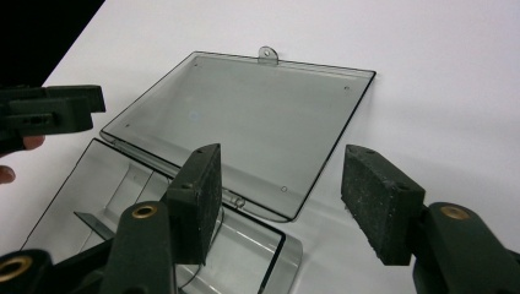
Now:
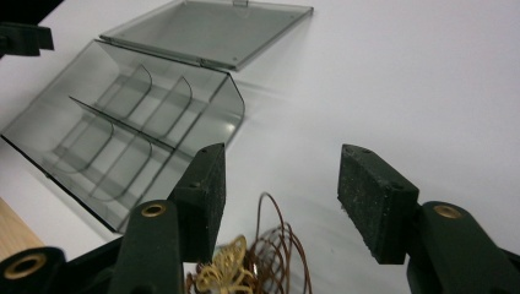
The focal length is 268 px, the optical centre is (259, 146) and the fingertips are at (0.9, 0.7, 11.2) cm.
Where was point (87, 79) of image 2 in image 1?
[91, 187]
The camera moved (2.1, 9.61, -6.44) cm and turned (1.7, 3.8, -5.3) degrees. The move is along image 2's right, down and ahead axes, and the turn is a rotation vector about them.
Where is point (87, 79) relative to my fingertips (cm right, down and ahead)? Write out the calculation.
In image 1: (91, 187)
Lens distortion: small
With the camera's turn undone = (91, 187) rotated by (-1.7, -3.8, 5.3) degrees = (61, 180)
Shift in y = 180 - 79 = 101 px
Pixels from centre = 180 - 146 = 34 px
Depth = (focal length * move down - pixels from centre * move ahead) / shift = (268 * 9.61 - 34 * (-6.44)) / 101 = (2575.48 - (-218.96)) / 101 = 2794.44 / 101 = 27.7 cm
Right of the camera ~ -18.0 cm
Down from the camera ~ -7.1 cm
From the fingertips = (right, down, depth) - fingertips = (-18.0, -7.1, 27.7) - (0.9, 0.7, 11.2) = (-18.9, -7.8, 16.5) cm
If I closed now, would that point be between the fingertips? no
